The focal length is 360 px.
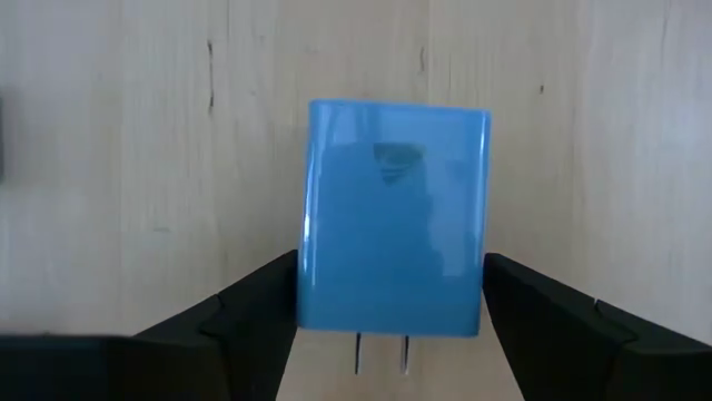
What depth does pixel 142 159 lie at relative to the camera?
0.109 meters

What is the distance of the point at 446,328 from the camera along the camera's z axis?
8.3cm

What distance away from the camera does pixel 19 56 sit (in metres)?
0.107

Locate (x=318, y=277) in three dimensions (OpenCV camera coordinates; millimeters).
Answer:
(-9, 17, 82)

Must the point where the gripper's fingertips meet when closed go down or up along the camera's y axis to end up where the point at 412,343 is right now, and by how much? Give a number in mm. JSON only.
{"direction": "down", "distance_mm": 24}

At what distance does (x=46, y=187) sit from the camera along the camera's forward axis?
108 millimetres

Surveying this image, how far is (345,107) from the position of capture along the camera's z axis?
0.082 m

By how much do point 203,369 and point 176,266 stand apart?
6.6 centimetres

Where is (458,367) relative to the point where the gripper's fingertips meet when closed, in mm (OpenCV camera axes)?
(21, 32, 2)

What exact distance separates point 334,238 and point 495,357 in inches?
2.73

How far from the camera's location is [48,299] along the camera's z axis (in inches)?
4.28

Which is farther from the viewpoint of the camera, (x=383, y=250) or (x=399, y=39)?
(x=399, y=39)

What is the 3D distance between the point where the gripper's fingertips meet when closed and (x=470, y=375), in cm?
4.2

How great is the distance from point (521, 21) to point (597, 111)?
0.037 metres

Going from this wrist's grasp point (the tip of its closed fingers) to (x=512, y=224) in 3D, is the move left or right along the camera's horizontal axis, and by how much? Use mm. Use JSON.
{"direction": "right", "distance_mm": 37}

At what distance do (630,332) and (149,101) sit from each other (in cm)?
13.1

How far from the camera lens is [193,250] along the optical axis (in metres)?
0.109

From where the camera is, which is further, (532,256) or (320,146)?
(532,256)

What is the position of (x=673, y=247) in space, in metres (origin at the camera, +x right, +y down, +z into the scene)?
(0.099, 0.014, 0.113)

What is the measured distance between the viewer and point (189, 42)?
0.356 ft

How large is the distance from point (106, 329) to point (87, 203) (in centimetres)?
3.9

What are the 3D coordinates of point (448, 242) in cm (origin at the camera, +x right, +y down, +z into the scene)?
(2.1, 0.9, 8.3)

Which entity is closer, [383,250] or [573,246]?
[383,250]

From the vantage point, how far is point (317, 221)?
82 millimetres

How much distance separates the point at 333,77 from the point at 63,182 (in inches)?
3.46
